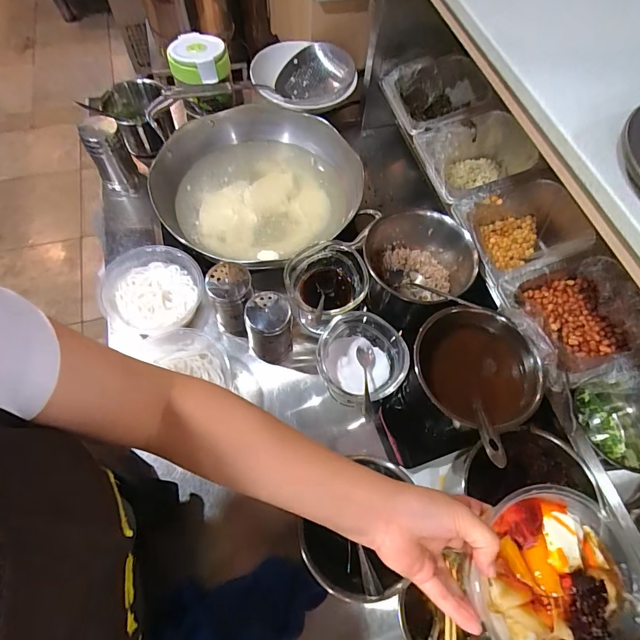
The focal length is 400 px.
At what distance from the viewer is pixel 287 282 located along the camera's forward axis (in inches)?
22.21

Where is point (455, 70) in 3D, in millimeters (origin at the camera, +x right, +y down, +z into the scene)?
(267, -490, 771)

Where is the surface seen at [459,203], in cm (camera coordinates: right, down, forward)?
(22.3, -18.6, 62.9)

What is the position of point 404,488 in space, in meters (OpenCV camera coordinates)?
(0.068, 0.133, 0.315)

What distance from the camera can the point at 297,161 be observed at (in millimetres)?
835

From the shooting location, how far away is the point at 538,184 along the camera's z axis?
2.069 feet

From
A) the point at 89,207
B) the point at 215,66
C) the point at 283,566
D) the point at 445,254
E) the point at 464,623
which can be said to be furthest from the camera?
the point at 89,207

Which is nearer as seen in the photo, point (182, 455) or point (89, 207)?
point (182, 455)

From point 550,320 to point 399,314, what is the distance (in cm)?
20.8

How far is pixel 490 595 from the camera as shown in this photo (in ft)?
1.001

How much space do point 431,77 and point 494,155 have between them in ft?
0.649

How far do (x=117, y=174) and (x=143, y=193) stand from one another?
53 mm

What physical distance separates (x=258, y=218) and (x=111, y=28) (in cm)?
198.7

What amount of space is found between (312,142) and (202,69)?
23.7 cm

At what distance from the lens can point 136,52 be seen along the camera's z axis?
6.390 ft

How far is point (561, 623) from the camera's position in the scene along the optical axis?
30.0cm

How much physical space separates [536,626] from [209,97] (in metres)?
0.886

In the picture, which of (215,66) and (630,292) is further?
(215,66)

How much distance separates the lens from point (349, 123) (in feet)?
2.930

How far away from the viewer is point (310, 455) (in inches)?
12.93

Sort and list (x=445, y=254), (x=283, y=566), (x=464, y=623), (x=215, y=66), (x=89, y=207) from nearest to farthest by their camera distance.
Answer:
(x=464, y=623), (x=283, y=566), (x=445, y=254), (x=215, y=66), (x=89, y=207)

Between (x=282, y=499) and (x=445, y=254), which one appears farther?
(x=445, y=254)

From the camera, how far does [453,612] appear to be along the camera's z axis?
0.997 feet
